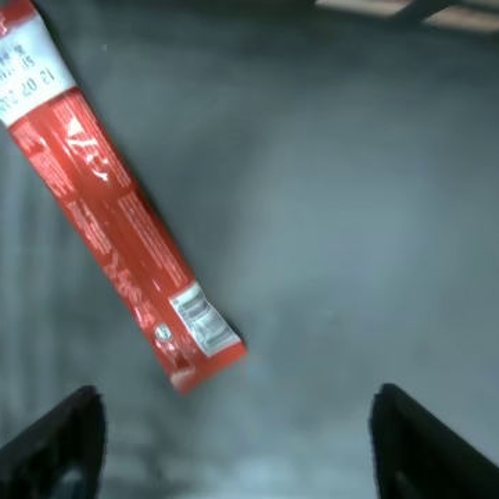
What lateral correction lines the TCP up with the red snack packet? Report lengths in cm.
left by 8.1 cm
Tell me the along-axis distance from the gripper's tips to the red snack packet. Report lengths in cm.
roughly 9.4 cm
